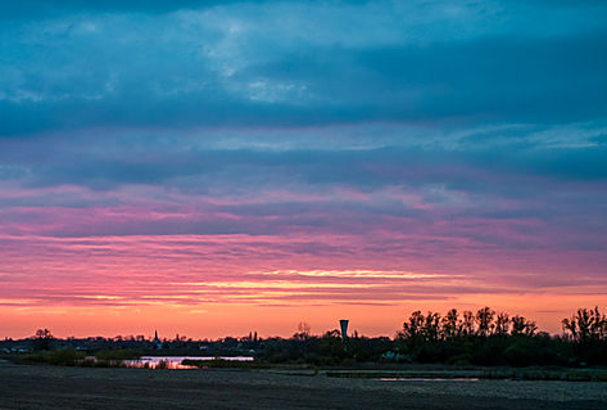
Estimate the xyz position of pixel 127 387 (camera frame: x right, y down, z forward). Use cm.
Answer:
(-973, 1014, 3420)

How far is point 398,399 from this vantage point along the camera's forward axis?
30813 mm

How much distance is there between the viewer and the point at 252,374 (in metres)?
52.1

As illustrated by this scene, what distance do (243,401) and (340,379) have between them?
70.2 ft

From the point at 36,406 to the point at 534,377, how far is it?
43.5 m

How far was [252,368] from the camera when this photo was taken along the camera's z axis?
219 ft

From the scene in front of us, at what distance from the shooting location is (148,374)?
4821cm

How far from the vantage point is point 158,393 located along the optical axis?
30.4 m

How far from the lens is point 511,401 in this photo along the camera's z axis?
101 feet

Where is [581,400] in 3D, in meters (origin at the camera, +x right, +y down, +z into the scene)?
(13.35, 9.54, 32.06)

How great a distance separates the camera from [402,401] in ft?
96.8

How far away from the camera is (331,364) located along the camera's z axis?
78.1 m

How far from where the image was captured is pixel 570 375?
55.1 meters

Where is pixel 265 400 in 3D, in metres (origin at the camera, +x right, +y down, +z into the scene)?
(-1.74, 8.87, 28.48)

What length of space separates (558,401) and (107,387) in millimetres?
22923
